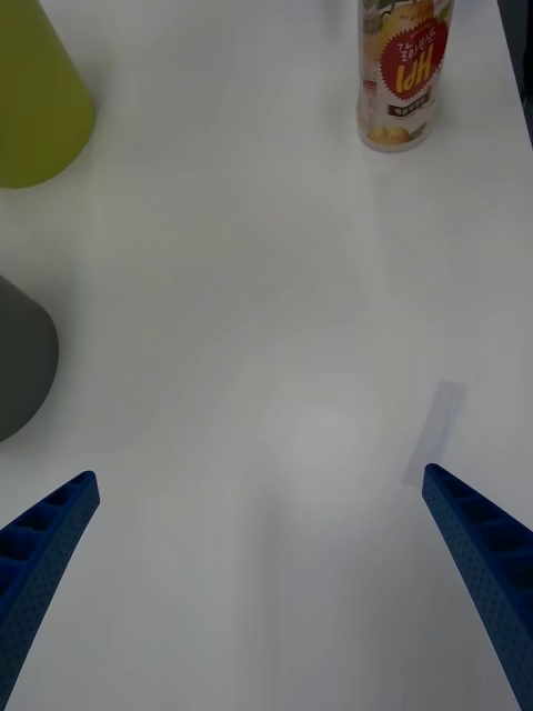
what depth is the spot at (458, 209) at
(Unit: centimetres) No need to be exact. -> Approximately 37 centimetres.
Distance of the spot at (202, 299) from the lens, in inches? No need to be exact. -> That's 16 inches.
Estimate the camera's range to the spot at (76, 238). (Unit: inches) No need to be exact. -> Around 18 inches.
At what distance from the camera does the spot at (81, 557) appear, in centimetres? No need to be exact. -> Around 34 centimetres.
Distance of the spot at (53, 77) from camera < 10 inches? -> no
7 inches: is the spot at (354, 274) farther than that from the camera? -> yes
